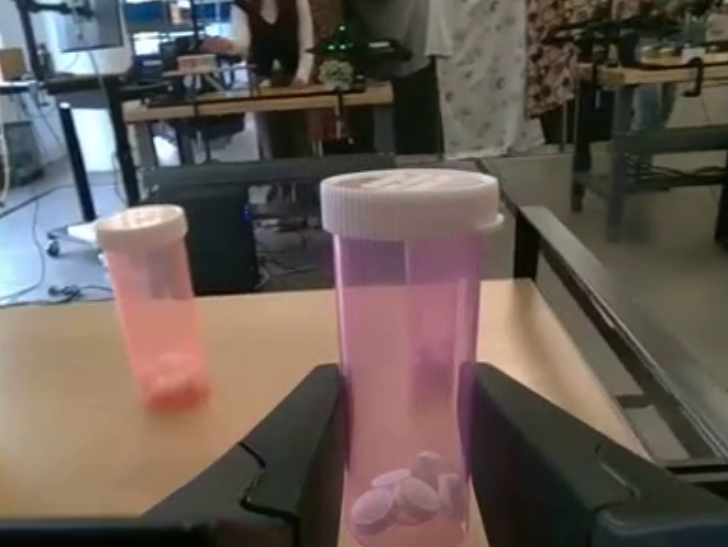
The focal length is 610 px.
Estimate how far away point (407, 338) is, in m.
0.10
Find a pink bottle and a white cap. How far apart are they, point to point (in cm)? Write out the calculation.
Pink bottle: at (143, 235), depth ≈ 16.9 cm
White cap: at (412, 203), depth ≈ 8.6 cm
Gap in the image plane ≈ 6.7 cm
Depth gap = 16.9 - 8.6 = 8.3 cm
Straight-line distance = √(gap in the image plane² + depth gap²) = √(6.7² + 8.3²) = 10.7 cm
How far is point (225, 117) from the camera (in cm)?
310.7
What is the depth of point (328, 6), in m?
3.99
